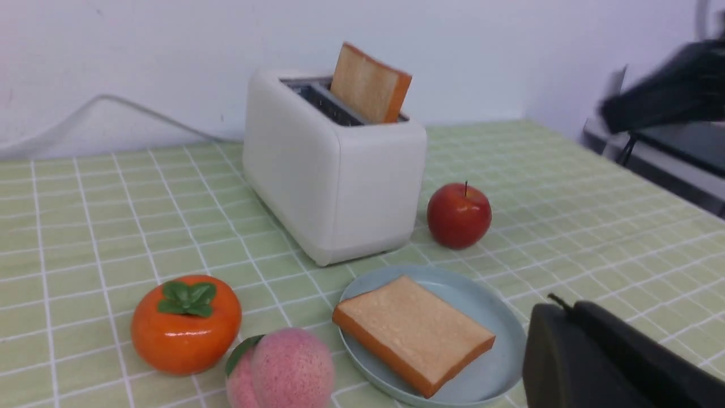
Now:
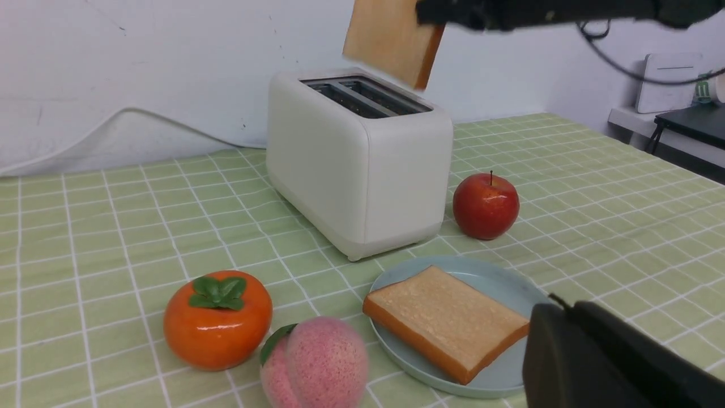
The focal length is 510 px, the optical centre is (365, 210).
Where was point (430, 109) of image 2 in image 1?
[406, 119]
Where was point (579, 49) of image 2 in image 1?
[559, 58]
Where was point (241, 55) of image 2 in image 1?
[222, 48]
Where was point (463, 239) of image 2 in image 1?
[435, 248]
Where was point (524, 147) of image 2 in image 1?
[500, 154]
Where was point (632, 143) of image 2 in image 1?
[605, 153]
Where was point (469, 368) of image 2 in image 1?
[433, 382]
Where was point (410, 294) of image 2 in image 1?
[380, 305]
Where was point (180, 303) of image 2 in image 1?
[148, 308]
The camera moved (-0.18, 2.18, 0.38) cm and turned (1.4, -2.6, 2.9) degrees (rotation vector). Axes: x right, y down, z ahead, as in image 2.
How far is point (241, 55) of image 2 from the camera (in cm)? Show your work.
In image 1: (222, 48)
Lens distortion: small
Corrected for the turn = (222, 48) rotated by (-1.4, 2.6, -2.9) degrees = (240, 70)
Disparity in y = 70 - 55 = 15 px
Pixels from centre = 70 - 210 = -140 px
Depth = (focal length * move down - pixels from centre * move ahead) / disparity = (510 * 2.18 - (-140) * 0.38) / 15 = (1111.8 - (-53.2)) / 15 = 1165 / 15 = 77.7 cm
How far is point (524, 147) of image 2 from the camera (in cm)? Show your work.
In image 1: (500, 154)
Lens distortion: small
Corrected for the turn = (500, 154) rotated by (-1.4, 2.6, -2.9) degrees = (522, 159)
Disparity in y = 159 - 147 = 12 px
Pixels from centre = 159 - 210 = -51 px
Depth = (focal length * move down - pixels from centre * move ahead) / disparity = (510 * 2.18 - (-51) * 0.38) / 12 = (1111.8 - (-19.38)) / 12 = 1131.18 / 12 = 94.3 cm
